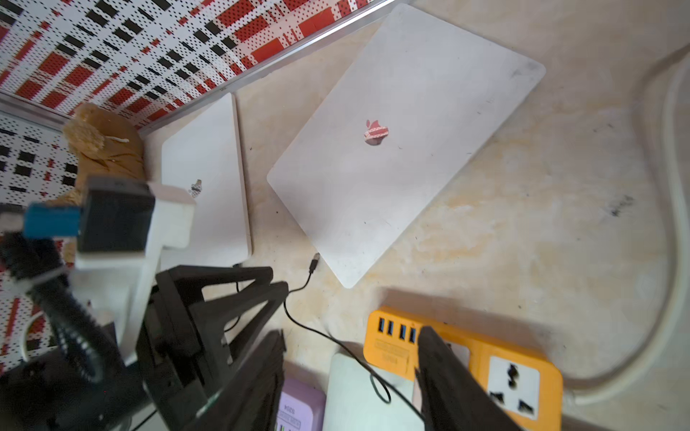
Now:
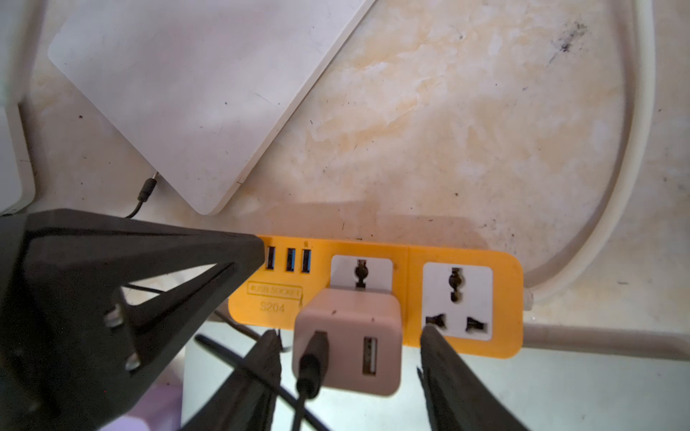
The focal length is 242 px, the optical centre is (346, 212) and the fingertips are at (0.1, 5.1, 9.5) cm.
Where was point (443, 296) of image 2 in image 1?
[502, 381]
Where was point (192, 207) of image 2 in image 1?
[340, 282]
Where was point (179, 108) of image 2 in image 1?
[337, 220]
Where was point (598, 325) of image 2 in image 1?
out of view
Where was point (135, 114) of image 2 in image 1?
[311, 220]
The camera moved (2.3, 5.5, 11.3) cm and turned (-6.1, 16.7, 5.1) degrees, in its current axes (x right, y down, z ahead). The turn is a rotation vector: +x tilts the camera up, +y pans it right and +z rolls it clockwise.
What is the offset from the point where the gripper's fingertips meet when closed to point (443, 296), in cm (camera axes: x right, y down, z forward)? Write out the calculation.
Match in image 1: (502, 381)
Lens distortion: small
Without the rotation = (502, 381) rotated by (6.1, -16.7, -5.1) degrees = (420, 318)
Shift in x = 420 - 443 = -23 px
Pixels from centre = 420 - 346 = 74 px
Depth = (focal length · move right - pixels from centre · move ahead) / shift = (242 · 2.3 - 74 · 11.3) / (-23) = (556.6 - 836.2) / (-23) = -279.6 / (-23) = 12.2 cm
Right of the camera ≈ 4.8 cm
Down from the camera ≈ 3.9 cm
From the fingertips = (right, down, depth) - fingertips = (4.8, 3.9, 12.2) - (0.1, 5.1, 9.5) = (4.7, -1.2, 2.7) cm
Would the fingertips close on that exact spot? no
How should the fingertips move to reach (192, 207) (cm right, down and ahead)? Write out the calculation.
Match in image 1: (340, 282)
Lens distortion: small
Without the rotation = (340, 282) rotated by (6.1, -16.7, -5.1) degrees = (273, 261)
Shift in x = 273 - 192 = 81 px
Pixels from centre = 273 - 346 = -73 px
Depth = (focal length · move right - pixels from centre · move ahead) / shift = (242 · 2.3 - (-73) · 11.3) / 81 = (556.6 - (-824.9)) / 81 = 1381.5 / 81 = 17.1 cm
Right of the camera = (x - centre x) · depth / focal length = (192 - 346) · 17.1 / 242 = -10.9 cm
Down from the camera = (y - centre y) · depth / focal length = (207 - 212) · 17.1 / 242 = -0.4 cm
From the fingertips = (right, down, depth) - fingertips = (-10.9, -0.4, 17.1) - (0.1, 5.1, 9.5) = (-11.0, -5.5, 7.6) cm
Would the fingertips close on that exact spot? no
